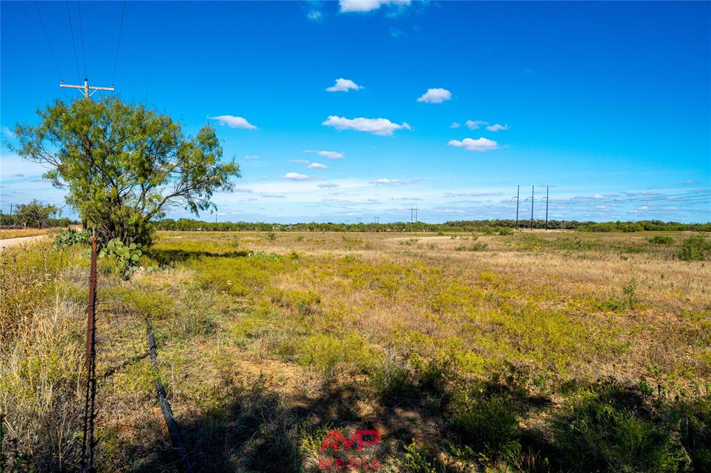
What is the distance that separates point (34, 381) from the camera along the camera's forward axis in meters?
4.63

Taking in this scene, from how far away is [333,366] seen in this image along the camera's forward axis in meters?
6.43

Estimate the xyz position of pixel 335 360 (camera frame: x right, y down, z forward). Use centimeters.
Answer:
(-35, 220, 664)

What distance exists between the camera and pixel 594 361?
7.06 metres

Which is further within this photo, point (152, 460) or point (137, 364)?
point (137, 364)

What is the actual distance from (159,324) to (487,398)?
23.2ft

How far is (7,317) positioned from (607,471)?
27.9 ft

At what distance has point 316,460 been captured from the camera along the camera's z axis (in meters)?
4.00

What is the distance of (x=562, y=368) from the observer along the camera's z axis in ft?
21.6

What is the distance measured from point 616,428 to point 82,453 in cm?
538

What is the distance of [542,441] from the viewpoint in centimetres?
452

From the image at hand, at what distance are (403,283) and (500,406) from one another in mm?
9927

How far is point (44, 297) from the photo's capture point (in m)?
7.14

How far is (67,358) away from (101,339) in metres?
2.00

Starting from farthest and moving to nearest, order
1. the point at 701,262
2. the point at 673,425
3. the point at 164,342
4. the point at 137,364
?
the point at 701,262 > the point at 164,342 > the point at 137,364 > the point at 673,425

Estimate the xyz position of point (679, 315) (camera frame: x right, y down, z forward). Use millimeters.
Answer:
(8803, 2142, 10148)

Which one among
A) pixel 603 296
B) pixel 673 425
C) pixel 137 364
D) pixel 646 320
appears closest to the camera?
pixel 673 425

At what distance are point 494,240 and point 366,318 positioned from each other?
41925 mm

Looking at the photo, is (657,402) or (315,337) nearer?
(657,402)

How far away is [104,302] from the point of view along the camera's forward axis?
31.4 ft

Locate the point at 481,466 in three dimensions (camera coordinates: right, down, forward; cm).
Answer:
(139, 255, 413)

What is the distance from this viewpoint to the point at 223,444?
4293 mm
